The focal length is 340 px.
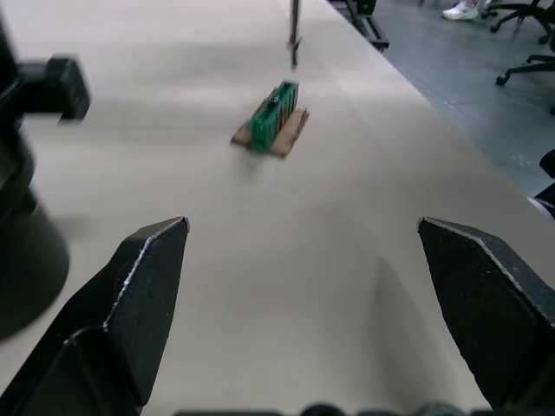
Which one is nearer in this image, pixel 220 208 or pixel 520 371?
pixel 520 371

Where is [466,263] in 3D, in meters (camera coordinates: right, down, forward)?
(0.043, 0.013, 0.077)

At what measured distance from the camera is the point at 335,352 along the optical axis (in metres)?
0.10

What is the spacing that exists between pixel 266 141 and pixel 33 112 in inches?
3.75

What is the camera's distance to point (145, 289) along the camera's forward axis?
0.07 m

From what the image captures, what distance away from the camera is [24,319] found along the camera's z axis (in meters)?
0.10

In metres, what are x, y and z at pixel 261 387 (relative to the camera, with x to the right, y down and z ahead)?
(-0.004, 0.050, 0.094)

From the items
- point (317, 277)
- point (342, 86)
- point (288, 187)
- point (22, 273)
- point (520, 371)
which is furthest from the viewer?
point (342, 86)

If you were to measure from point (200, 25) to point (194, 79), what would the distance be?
0.10 meters

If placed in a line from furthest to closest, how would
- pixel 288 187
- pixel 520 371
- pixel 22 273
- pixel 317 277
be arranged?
pixel 288 187 → pixel 317 277 → pixel 22 273 → pixel 520 371

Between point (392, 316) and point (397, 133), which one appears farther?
point (397, 133)

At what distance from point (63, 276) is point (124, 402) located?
0.204ft

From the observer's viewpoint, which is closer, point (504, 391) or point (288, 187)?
point (504, 391)

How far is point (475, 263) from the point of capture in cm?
7.3

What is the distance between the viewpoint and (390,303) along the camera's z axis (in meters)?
0.12

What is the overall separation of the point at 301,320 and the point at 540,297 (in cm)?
6.5

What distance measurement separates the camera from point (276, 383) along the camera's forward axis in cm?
9.5

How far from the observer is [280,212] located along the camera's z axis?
0.469 feet

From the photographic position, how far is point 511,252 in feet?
0.24

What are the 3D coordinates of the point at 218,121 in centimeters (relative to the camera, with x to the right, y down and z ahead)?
(-3.1, -4.6, 18.8)

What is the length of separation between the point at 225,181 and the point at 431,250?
0.303 feet

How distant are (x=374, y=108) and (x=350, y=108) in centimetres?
1.5

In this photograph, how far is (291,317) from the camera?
0.11m
